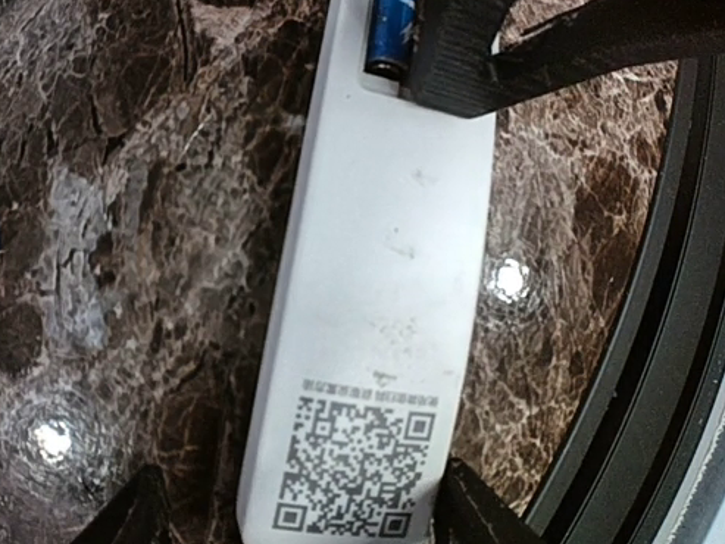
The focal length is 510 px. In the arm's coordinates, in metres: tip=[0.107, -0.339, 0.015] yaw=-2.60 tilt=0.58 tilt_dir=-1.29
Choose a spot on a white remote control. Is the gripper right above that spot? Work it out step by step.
White remote control: pixel (378, 293)
Spot straight below the gripper: (304, 488)
Gap right in the image ≈ 0.011 m
Gap up in the image ≈ 0.040 m
Image right, in the arm's axes = (cos(yaw), sin(yaw)) = (cos(-2.60), sin(-2.60)) = (-0.857, -0.516)
Image up, in the arm's axes = (-sin(yaw), cos(yaw)) = (0.516, -0.857)
Move = gap right × image right + gap up × image up = 0.011 × (-0.857, -0.516) + 0.040 × (0.516, -0.857) = (0.011, -0.040) m
New position = tip + move = (0.107, -0.339) + (0.011, -0.040) = (0.118, -0.379) m
Length of the move = √(0.011² + (-0.040)²) = 0.041 m
Lined up (within 0.02 m)? 0.041 ≥ 0.02, so no
